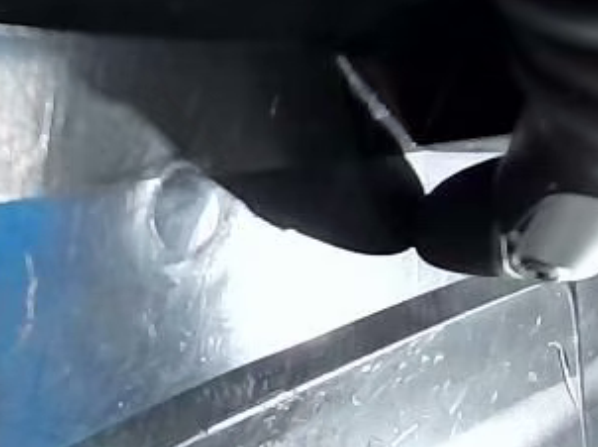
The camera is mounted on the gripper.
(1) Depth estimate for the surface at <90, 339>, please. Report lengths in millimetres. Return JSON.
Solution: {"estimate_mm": 75}
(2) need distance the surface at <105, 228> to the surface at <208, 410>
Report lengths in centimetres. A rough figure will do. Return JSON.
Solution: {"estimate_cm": 3}
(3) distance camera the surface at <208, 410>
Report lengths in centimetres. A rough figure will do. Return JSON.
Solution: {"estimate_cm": 8}
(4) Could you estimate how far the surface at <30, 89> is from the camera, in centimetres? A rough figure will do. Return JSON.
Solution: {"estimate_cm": 7}
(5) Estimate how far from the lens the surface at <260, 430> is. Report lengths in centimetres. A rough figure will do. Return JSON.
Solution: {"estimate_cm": 9}
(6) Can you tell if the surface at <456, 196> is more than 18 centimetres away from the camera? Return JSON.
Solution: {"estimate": false}
